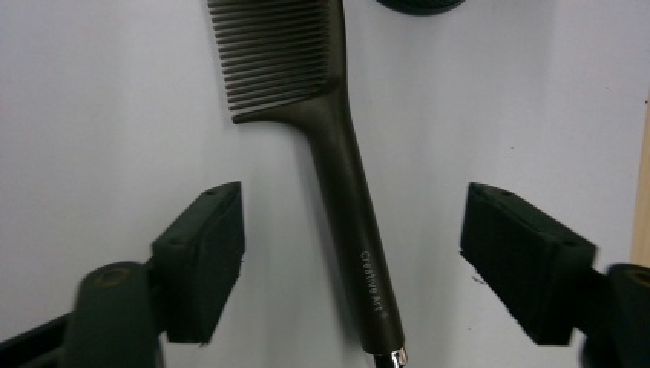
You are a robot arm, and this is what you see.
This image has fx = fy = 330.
1. Compare the depth of the surface at column 318, row 293 and the surface at column 138, row 258; which is closer to the camera?
the surface at column 138, row 258
2. I want to know how far the handle at column 345, row 177 is from the camera.
128 mm
3. The surface at column 607, row 140 further away than the surface at column 46, row 345?
yes
4. Is it the surface at column 477, row 32 or the surface at column 264, row 233 that's farther from the camera?
the surface at column 477, row 32
5. dist the surface at column 477, row 32 to the handle at column 345, row 177?
102 mm
6. Depth to the surface at column 572, row 16, please.
179 mm
7. Judging from the image, how far is the surface at column 264, row 233 from the surface at column 318, row 293?
36 mm
